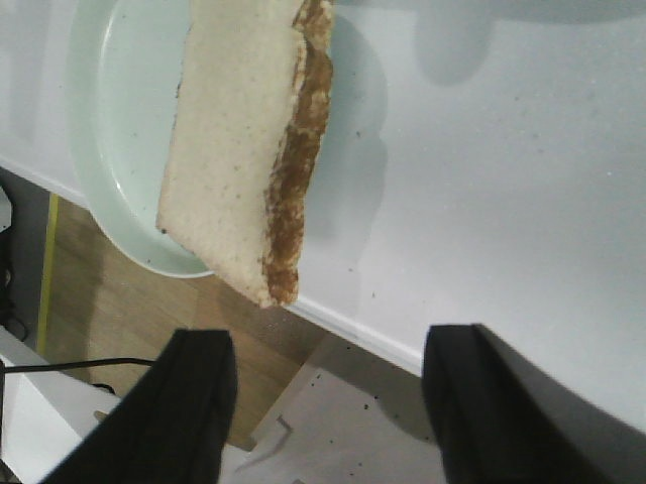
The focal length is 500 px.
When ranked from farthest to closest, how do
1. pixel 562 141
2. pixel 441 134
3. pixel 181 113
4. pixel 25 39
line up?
pixel 25 39 > pixel 181 113 > pixel 441 134 > pixel 562 141

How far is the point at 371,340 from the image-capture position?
0.731 ft

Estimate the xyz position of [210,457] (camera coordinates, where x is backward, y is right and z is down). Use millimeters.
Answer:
(-93, -20, 42)

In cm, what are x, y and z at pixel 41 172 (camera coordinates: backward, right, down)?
(-36.2, -20.1, -4.2)

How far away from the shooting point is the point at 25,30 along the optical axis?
35.9cm

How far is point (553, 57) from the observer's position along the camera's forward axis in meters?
0.175

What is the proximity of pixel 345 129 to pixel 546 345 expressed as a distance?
11.8cm

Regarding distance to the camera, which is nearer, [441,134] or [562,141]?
[562,141]

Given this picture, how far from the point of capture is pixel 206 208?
215mm

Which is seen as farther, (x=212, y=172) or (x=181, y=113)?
(x=181, y=113)

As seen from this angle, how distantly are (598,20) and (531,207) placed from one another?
6.5 cm

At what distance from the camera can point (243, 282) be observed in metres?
0.192

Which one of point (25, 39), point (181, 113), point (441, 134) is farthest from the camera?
point (25, 39)

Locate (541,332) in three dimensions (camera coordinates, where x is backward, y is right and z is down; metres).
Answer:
(-0.184, 0.081, 0.037)

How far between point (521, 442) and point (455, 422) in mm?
13

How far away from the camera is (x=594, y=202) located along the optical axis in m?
0.171

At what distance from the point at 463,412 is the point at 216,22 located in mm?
188

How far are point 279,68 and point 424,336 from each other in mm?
122

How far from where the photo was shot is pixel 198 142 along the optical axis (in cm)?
22.2

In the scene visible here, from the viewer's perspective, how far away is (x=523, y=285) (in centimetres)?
18.6

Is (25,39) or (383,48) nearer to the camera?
(383,48)

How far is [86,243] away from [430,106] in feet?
5.382

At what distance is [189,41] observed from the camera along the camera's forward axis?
0.233 meters
